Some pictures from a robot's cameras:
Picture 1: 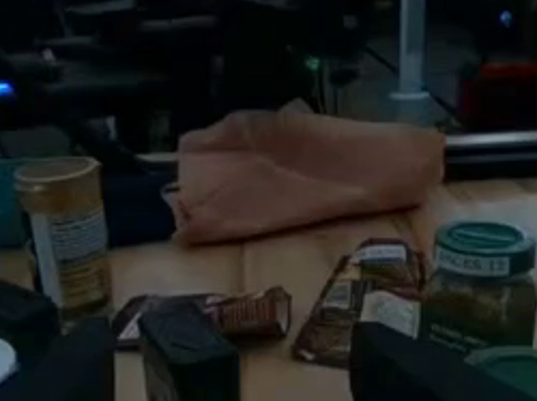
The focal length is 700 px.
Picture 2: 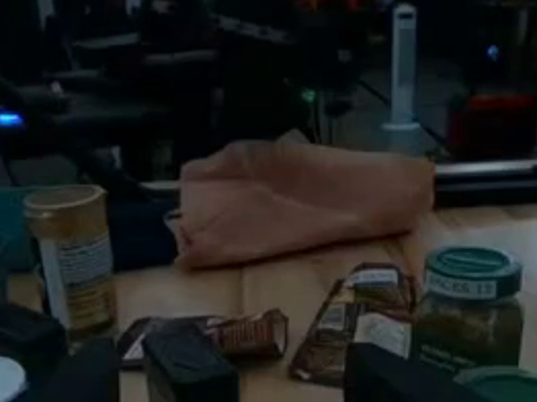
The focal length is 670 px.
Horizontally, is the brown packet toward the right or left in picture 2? right
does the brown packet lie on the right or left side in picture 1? right
